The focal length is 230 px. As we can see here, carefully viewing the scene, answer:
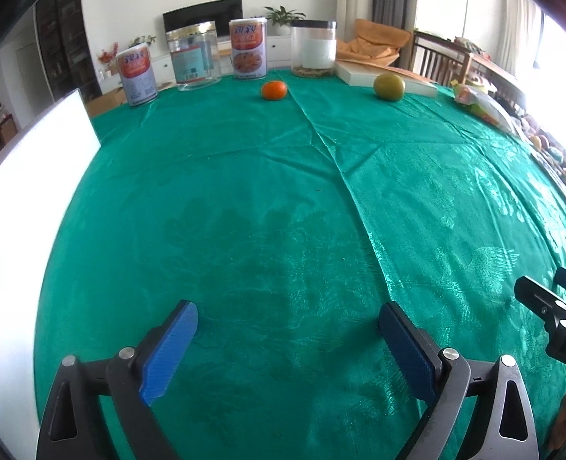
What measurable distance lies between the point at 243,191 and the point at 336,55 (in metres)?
1.95

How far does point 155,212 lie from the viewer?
0.516 feet

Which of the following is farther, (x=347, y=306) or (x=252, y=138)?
(x=252, y=138)

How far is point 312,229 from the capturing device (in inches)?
5.66

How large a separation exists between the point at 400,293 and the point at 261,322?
0.253ft

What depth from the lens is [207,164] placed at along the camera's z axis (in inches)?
7.47

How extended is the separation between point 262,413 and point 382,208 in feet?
0.48

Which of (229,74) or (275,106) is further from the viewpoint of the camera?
(229,74)

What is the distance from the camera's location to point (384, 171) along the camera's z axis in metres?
0.18

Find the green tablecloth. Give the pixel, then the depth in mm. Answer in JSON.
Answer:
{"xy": [289, 216], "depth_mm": 151}

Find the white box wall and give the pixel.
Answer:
(28,201)

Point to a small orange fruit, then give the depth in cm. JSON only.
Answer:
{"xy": [274, 90], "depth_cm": 26.5}

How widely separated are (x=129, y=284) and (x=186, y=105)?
28.1 centimetres

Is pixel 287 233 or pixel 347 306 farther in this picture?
pixel 287 233

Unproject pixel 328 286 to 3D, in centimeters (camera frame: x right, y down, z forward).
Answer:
(2.4, 3.0, 12.0)

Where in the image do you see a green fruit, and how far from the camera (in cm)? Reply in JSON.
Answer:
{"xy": [388, 86], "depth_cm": 27.3}

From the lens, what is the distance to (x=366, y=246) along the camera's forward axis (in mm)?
135

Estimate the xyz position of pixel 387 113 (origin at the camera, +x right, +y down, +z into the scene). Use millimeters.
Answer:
(139, -158, 262)

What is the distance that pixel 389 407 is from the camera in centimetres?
7.8

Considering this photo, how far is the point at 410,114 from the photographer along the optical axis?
10.66 inches

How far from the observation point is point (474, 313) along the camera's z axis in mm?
101
